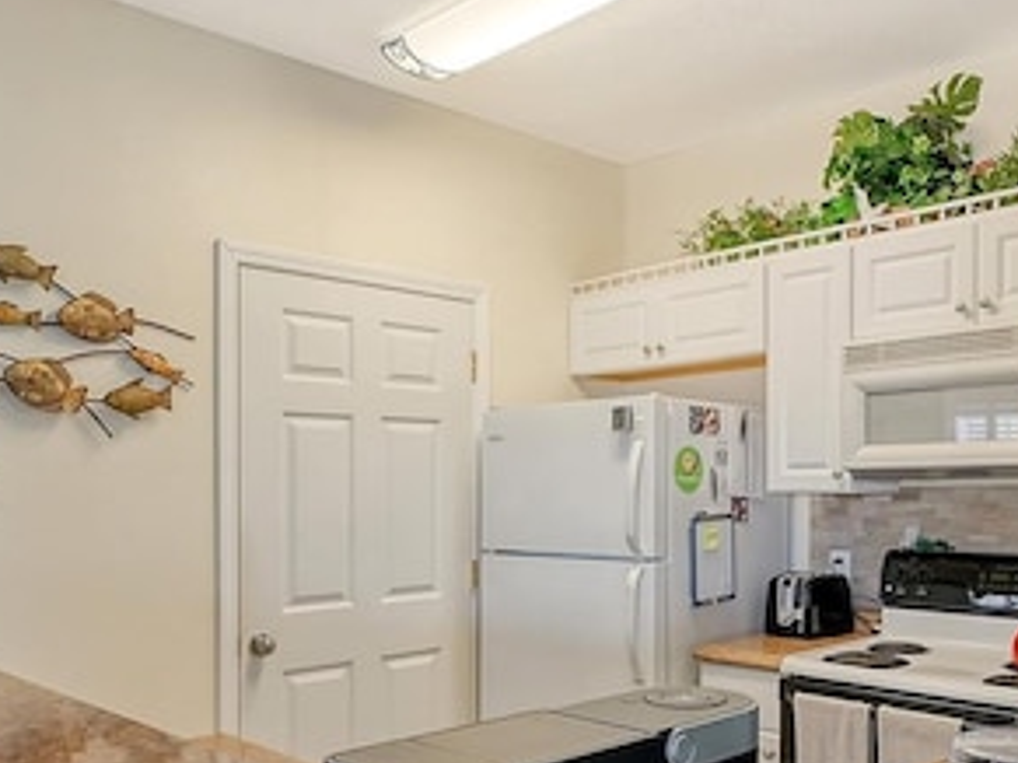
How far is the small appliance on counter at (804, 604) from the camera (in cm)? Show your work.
Edges: (765, 605), (853, 605)
Physical size ≈ 27.3 cm
Size in the image = 853 - 765 = 88 px
Focal length ≈ 1050 px
Depth = focal length * physical size / size in the image = 1050 * 27.3 / 88 = 325.7 cm
